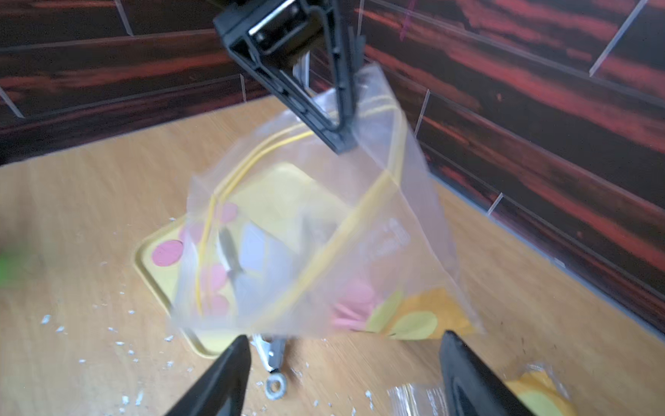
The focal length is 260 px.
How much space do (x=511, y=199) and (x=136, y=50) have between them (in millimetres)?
842

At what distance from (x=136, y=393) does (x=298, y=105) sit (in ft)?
1.13

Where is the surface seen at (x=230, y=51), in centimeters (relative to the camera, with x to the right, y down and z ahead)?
(-5.1, -7.3, 12.8)

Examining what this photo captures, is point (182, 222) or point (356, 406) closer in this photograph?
point (356, 406)

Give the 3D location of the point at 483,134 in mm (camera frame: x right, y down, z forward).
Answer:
(296, -134, 486)

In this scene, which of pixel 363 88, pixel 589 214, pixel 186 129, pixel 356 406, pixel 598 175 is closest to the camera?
pixel 363 88

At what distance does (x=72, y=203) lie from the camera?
1.457 feet

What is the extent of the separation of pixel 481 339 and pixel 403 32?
54.4cm

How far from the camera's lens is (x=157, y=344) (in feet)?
1.06

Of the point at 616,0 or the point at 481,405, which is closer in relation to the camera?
the point at 481,405

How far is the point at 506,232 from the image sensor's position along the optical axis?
491mm

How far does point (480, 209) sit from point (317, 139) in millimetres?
517

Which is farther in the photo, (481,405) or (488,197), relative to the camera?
(488,197)

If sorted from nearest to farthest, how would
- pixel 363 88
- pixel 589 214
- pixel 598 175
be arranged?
1. pixel 363 88
2. pixel 598 175
3. pixel 589 214

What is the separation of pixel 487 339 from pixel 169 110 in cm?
81.6

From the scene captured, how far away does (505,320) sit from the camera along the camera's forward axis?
37.9 centimetres

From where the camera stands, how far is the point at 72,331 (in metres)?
0.32

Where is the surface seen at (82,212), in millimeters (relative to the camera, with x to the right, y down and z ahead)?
(-411, 6, 434)

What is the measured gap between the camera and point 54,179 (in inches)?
18.62

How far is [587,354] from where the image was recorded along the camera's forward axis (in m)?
0.35

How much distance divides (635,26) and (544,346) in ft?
1.34

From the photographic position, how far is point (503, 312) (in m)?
0.39

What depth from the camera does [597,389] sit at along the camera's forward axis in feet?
1.08
